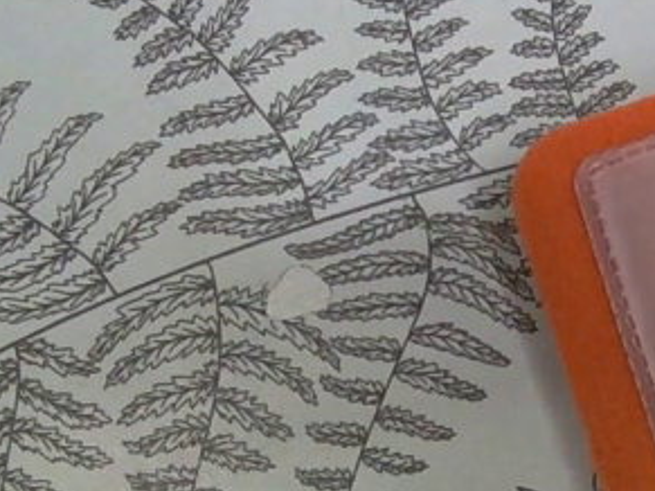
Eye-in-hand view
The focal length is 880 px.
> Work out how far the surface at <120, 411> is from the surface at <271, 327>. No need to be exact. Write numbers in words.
Two centimetres
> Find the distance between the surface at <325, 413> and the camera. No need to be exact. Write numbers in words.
Ten centimetres
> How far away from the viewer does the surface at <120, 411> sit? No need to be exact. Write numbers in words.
Ten centimetres
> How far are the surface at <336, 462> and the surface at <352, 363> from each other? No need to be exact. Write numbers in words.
One centimetre
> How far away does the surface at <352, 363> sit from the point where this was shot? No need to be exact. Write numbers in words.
Ten centimetres
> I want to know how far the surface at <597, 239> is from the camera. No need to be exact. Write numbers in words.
Nine centimetres
